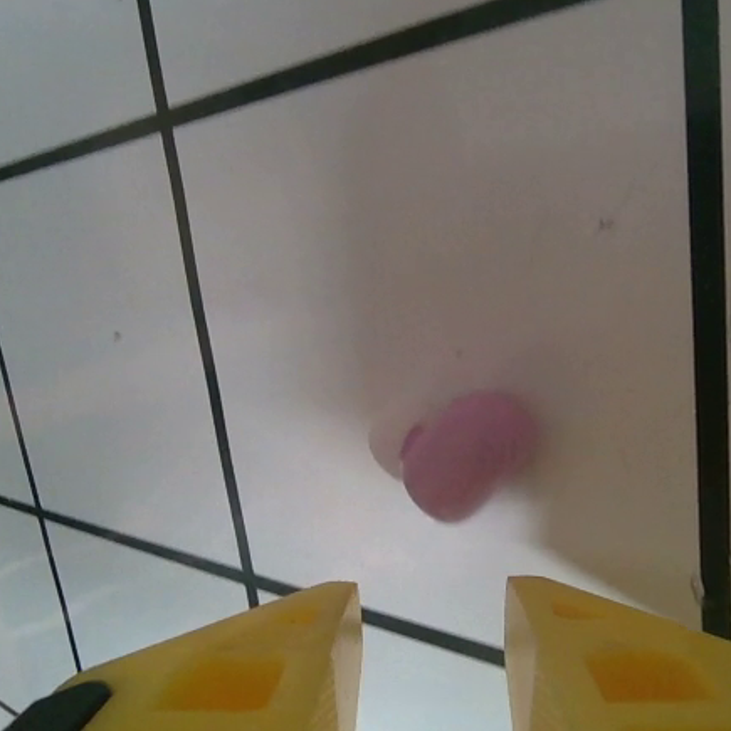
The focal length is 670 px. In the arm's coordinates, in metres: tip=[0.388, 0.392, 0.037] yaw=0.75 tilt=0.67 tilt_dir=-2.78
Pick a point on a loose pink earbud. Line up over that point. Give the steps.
Loose pink earbud: pixel (461, 451)
Where the gripper would land: (500, 557)
Offset right in the image ≈ -0.001 m
Offset up in the image ≈ 0.021 m
Image right, in the arm's axes = (cos(yaw), sin(yaw)) = (cos(0.75), sin(0.75)) = (0.732, 0.682)
Image up, in the arm's axes = (-sin(yaw), cos(yaw)) = (-0.682, 0.732)
Move = offset right · image right + offset up · image up = -0.001 · (0.732, 0.682) + 0.021 · (-0.682, 0.732) = (-0.015, 0.015) m
New position = tip + move = (0.388, 0.392) + (-0.015, 0.015) = (0.373, 0.407) m
Distance to move = √((-0.015)² + 0.015²) = 0.021 m
Lined up before moving (within 0.02 m)? 0.021 ≥ 0.02, so no
